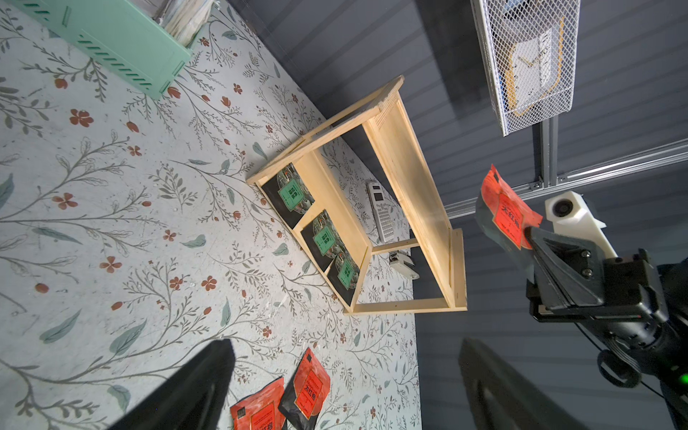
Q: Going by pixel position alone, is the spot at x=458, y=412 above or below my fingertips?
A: below
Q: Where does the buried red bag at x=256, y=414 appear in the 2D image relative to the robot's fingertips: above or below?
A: below
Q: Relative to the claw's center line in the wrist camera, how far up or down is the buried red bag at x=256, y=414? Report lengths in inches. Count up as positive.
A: -10.0
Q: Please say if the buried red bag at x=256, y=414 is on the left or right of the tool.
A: left
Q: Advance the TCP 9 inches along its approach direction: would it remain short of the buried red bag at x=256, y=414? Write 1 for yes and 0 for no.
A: 0
